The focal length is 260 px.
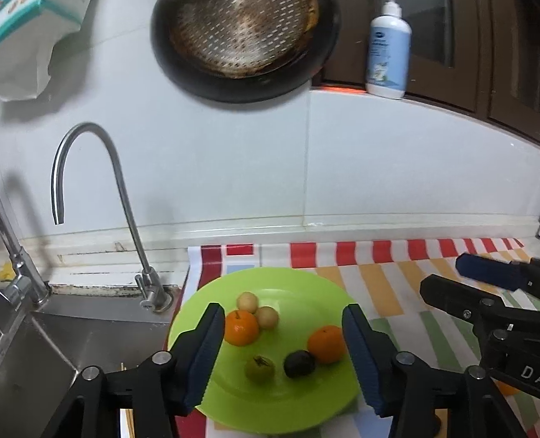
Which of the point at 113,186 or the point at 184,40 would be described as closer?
the point at 184,40

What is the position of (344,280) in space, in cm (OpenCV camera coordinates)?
(10.6, 8.7, 34.8)

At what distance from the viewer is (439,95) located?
0.361m

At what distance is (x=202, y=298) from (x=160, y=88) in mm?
276

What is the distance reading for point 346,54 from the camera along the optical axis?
0.332 m

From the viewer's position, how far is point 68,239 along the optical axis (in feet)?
1.219

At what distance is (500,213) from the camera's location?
16.34 inches

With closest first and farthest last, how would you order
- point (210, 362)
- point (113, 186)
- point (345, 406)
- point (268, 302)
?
point (210, 362) < point (345, 406) < point (268, 302) < point (113, 186)

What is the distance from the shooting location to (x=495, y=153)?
344 mm

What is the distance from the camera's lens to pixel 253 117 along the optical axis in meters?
0.315

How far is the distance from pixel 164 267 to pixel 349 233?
0.299 meters

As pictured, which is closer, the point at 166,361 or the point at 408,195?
the point at 166,361

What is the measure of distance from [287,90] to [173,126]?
0.154 metres

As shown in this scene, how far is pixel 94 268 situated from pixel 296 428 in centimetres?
41.0

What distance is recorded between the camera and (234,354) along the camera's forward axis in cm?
24.1

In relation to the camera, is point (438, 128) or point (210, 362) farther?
point (438, 128)

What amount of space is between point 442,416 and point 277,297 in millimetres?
245

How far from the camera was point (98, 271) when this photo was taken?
37.1 cm

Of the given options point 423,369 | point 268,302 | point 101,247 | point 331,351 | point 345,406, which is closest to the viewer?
point 423,369

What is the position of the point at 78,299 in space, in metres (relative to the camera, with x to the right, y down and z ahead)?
(-0.325, 0.125, 0.328)

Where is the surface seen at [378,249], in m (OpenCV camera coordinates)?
(0.179, 0.049, 0.393)

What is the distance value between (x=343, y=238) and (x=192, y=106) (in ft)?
0.966

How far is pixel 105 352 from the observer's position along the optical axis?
254mm
